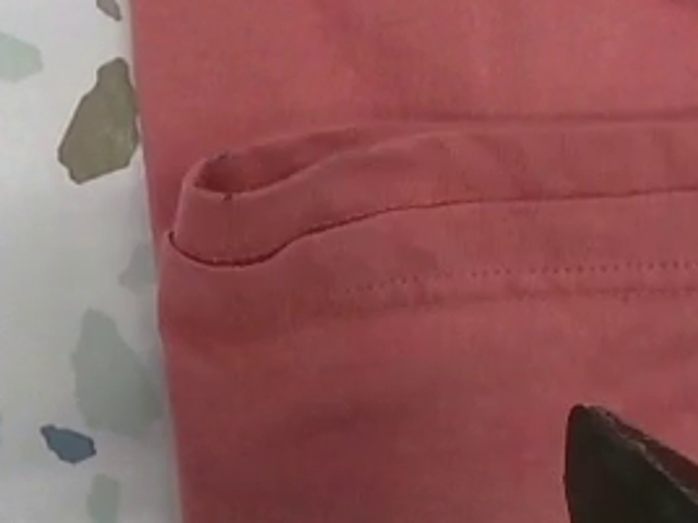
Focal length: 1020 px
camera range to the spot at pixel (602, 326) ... 216 millimeters.
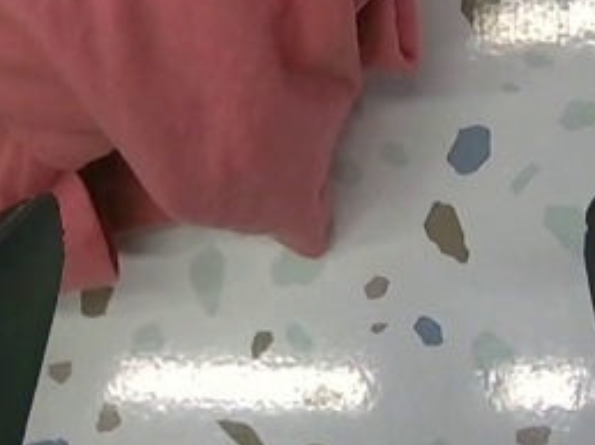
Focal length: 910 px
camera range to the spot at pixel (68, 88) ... 228 millimeters.
